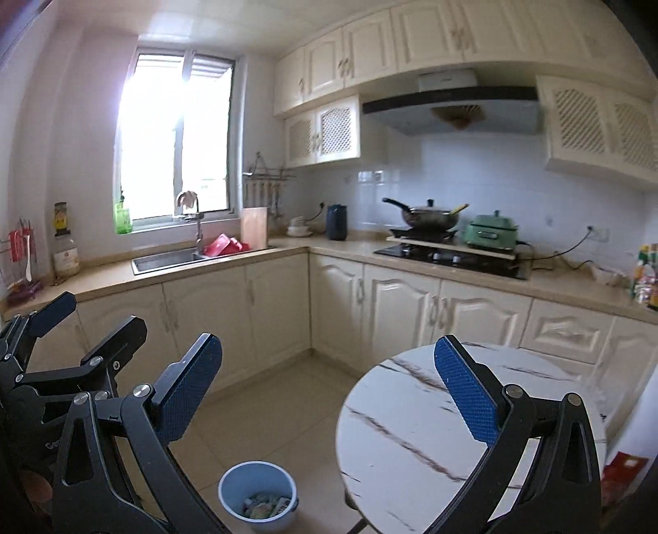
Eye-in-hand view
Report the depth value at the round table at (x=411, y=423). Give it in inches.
approx. 13.8 inches
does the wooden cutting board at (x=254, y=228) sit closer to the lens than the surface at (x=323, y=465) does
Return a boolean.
false
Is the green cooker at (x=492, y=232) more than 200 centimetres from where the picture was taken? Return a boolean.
false
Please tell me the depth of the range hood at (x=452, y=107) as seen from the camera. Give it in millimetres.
approx. 924 millimetres
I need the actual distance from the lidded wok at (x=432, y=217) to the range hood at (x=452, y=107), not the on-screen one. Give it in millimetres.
approx. 562 millimetres
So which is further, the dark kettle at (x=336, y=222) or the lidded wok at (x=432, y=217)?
the dark kettle
